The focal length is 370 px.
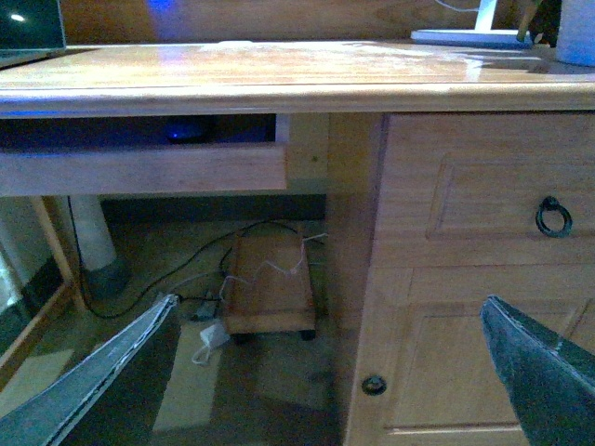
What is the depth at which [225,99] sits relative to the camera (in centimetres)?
34.5

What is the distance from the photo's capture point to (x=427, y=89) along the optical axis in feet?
1.128

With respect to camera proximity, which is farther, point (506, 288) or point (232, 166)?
point (506, 288)

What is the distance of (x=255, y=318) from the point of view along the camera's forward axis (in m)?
1.040

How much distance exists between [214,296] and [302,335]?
0.345 metres

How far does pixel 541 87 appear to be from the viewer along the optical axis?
13.61 inches

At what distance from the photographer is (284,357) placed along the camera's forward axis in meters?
1.031

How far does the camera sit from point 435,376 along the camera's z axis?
0.588m

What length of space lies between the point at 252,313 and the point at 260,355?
11.9cm

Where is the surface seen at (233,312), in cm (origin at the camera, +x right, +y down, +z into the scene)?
(-18.2, 24.3, 105.7)

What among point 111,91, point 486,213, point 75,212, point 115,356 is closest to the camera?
point 115,356

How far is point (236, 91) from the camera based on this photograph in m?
0.345

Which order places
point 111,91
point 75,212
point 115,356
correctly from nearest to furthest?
point 115,356 → point 111,91 → point 75,212

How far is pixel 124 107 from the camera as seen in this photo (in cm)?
34.7

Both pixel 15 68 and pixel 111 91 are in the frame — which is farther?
pixel 15 68

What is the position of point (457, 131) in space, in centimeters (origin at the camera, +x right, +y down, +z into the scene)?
(16.0, -9.6, 36.8)

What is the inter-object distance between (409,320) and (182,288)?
0.939 meters

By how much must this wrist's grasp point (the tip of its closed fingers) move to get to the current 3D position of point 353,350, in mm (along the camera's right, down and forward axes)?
(82, 175, 490)

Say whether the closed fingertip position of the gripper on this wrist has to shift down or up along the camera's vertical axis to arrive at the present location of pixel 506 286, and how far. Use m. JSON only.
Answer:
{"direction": "down", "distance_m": 0.056}

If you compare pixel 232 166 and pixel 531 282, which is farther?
pixel 531 282

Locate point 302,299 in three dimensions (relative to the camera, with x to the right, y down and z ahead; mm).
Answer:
(14, 213, 1096)

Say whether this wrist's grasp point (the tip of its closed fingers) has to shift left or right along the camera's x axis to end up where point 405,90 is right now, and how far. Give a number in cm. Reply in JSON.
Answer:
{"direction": "right", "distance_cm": 9.3}

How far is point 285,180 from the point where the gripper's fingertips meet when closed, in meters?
0.297

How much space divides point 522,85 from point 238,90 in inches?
10.58

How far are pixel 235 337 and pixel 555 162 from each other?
3.026ft

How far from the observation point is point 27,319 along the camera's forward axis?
3.483 feet

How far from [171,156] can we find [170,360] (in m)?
0.307
